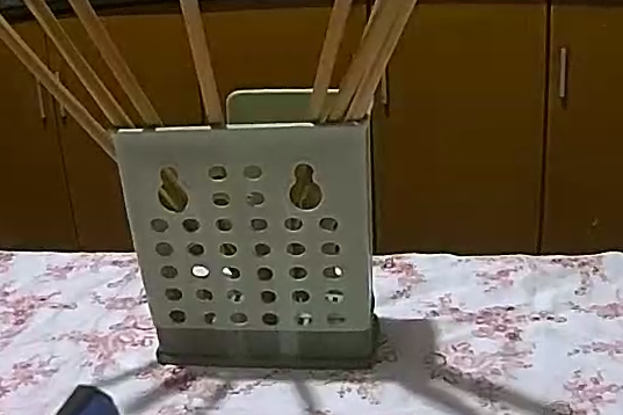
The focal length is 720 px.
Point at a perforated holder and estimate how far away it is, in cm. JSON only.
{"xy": [250, 217], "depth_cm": 36.0}
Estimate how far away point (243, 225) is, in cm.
36.2
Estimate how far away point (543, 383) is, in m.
0.381
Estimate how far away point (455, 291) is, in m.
0.477
